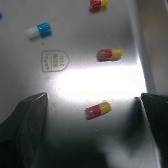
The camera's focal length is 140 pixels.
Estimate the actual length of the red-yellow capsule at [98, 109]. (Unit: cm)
Roughly 1.9 cm
